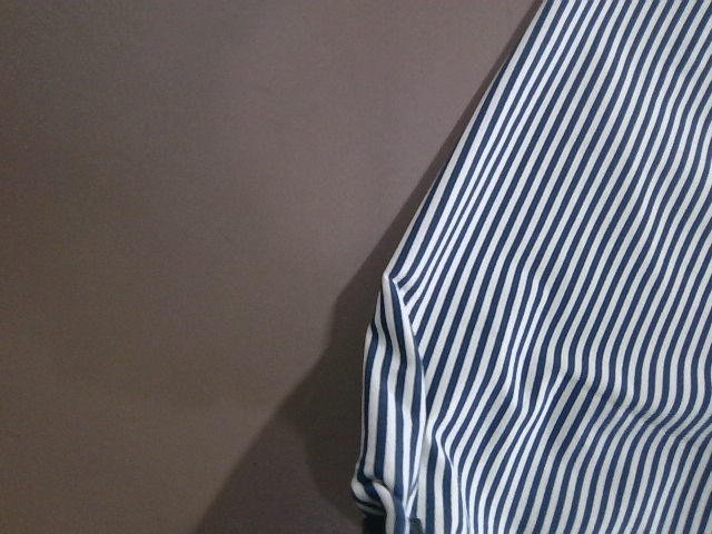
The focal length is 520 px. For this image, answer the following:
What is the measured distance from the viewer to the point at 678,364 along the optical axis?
240 millimetres

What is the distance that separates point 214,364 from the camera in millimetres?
210

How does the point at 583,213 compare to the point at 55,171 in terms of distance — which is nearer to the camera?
the point at 55,171

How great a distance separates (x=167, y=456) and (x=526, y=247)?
0.176 meters

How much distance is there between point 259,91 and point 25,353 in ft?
0.464

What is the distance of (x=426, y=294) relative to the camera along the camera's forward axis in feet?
0.729

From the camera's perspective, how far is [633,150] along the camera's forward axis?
0.805ft

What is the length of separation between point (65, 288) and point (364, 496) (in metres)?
0.140

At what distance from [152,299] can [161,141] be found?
66mm

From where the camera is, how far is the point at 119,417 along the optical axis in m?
0.203

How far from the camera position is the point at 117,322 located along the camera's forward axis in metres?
0.206

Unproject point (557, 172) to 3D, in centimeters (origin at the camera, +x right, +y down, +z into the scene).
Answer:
(9.3, -4.5, 24.0)

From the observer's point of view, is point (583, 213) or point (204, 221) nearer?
point (204, 221)

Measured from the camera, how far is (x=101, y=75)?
0.703ft

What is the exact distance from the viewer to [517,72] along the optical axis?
24.1cm

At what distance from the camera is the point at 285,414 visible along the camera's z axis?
21.3 cm

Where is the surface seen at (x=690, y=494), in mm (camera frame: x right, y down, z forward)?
(153, 103, 235)

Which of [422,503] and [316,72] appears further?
[316,72]

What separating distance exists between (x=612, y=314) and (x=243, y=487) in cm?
17.9

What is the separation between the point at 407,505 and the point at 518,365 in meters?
0.077

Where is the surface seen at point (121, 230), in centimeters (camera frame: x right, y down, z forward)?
(-9.5, -1.6, 21.0)
